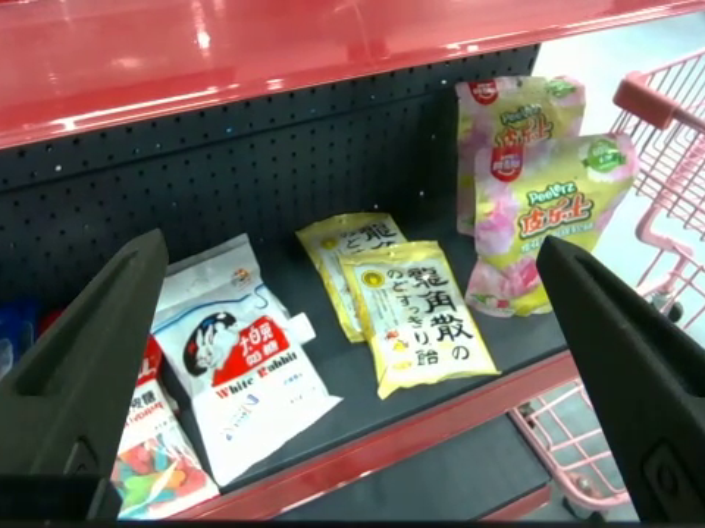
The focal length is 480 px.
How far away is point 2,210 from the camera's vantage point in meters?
0.450

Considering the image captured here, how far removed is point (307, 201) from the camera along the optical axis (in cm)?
61.4

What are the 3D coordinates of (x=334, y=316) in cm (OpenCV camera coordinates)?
(-2.1, 6.1, 55.7)

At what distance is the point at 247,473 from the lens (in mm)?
431

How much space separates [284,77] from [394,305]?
1.323ft

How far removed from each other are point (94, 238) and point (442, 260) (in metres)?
0.402

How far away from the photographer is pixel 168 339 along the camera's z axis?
0.469 meters

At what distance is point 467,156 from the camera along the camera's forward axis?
0.611 metres

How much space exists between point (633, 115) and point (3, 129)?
0.597m

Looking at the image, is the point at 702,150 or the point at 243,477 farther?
the point at 702,150

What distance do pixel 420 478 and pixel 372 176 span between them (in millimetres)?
521

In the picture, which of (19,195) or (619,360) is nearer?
(619,360)

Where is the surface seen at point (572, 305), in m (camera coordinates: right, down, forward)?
(0.051, 0.010, 0.117)

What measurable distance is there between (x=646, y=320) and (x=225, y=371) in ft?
1.346

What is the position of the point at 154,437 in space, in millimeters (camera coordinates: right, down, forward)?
(-178, 157, 422)

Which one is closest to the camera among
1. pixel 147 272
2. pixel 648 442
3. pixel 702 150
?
pixel 648 442

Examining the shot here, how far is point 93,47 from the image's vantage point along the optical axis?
13.6 centimetres

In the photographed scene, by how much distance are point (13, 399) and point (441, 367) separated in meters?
0.465

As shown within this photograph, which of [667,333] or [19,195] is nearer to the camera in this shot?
[667,333]

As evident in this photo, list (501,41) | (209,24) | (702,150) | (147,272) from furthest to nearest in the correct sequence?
(702,150) > (501,41) > (209,24) > (147,272)

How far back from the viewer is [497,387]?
1.725ft

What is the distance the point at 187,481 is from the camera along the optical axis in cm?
41.5

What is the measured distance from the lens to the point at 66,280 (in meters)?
0.528
